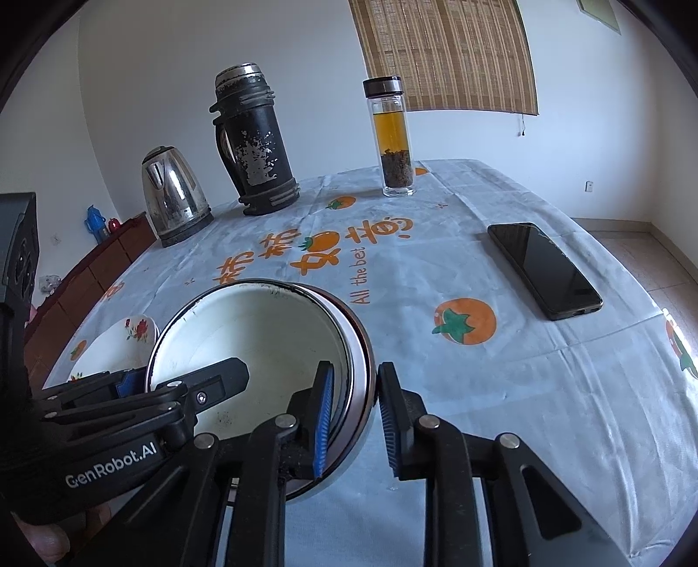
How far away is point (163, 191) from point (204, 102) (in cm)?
148.5

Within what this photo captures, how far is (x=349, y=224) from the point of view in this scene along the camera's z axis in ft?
1.256

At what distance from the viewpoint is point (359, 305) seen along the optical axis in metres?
0.241

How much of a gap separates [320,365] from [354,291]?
150 mm

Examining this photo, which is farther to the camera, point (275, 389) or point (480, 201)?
point (480, 201)

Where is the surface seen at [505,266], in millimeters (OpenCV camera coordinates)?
(160, -35, 244)

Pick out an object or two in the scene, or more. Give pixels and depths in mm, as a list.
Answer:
- black phone [543, 268]: 220 mm

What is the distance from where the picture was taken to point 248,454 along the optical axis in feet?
0.201

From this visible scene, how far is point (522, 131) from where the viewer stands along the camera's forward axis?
1299 millimetres

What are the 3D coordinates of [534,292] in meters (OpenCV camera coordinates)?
(0.167, -0.008, 0.204)

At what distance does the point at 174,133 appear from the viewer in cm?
139.3

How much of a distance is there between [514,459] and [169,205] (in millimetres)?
713

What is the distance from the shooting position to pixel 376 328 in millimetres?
216

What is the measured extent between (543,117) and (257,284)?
2.167 metres

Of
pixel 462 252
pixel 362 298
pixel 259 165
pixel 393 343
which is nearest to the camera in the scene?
pixel 393 343

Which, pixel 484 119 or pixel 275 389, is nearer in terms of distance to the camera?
pixel 275 389

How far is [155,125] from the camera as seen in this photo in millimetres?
1321

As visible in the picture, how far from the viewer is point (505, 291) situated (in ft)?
0.718
